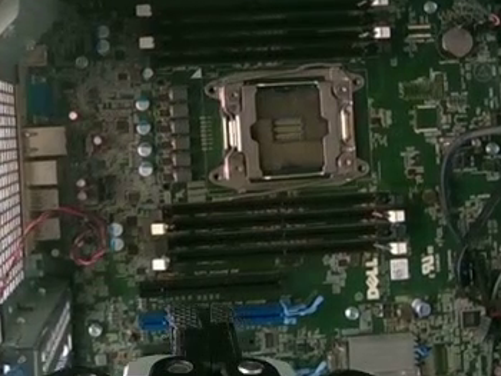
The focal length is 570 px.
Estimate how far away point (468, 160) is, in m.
0.361
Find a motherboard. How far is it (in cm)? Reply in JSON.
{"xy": [255, 137], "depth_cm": 35.8}
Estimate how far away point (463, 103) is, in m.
0.365
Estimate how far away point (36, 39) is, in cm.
30.1
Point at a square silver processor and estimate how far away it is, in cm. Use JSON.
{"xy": [287, 120], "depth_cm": 35.9}
